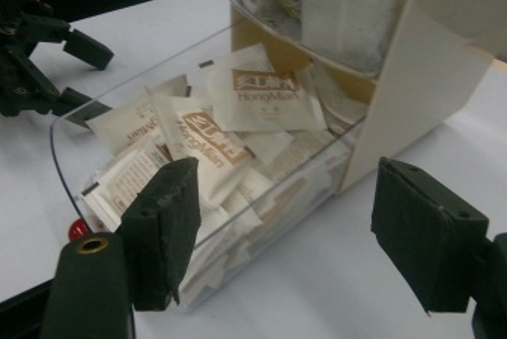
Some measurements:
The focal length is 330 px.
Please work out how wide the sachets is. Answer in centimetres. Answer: 6.8 centimetres.
